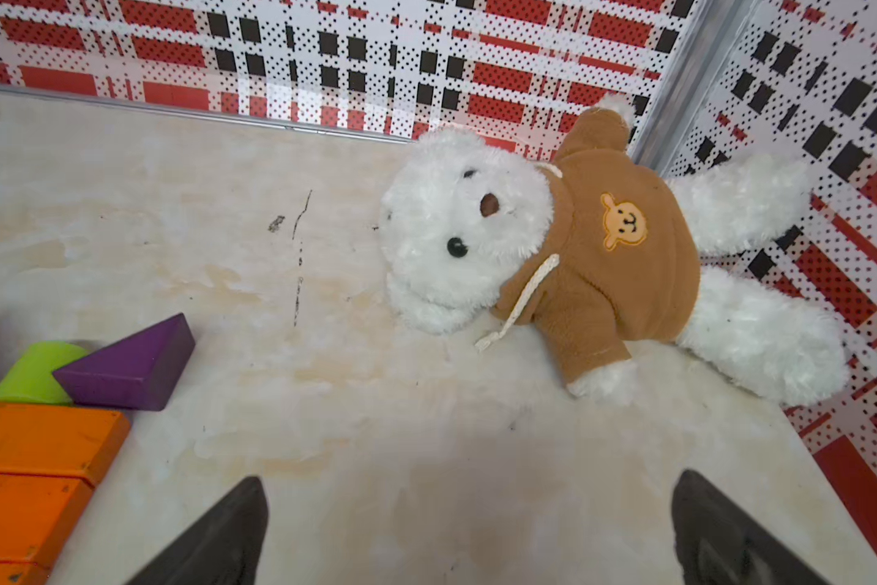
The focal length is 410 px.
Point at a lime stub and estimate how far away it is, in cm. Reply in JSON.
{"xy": [38, 375], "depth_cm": 20.4}
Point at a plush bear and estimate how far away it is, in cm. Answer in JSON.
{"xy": [569, 247], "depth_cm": 26.6}
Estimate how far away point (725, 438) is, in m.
0.274
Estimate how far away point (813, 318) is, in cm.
26.5
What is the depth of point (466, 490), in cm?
22.2
